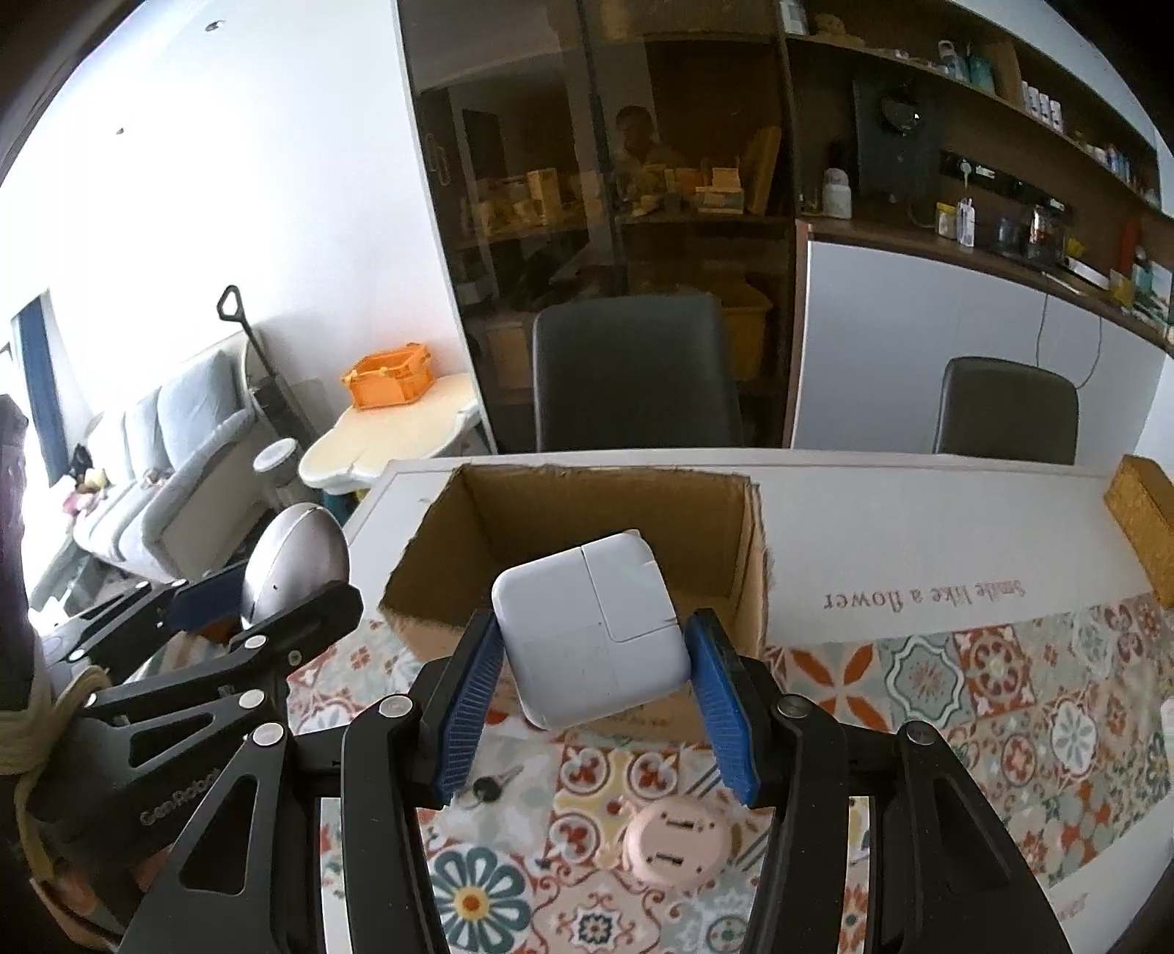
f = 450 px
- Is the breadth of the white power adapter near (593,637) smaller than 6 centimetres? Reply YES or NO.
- YES
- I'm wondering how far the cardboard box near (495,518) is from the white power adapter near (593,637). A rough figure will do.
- 30 centimetres
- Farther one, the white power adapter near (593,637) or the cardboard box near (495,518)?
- The cardboard box
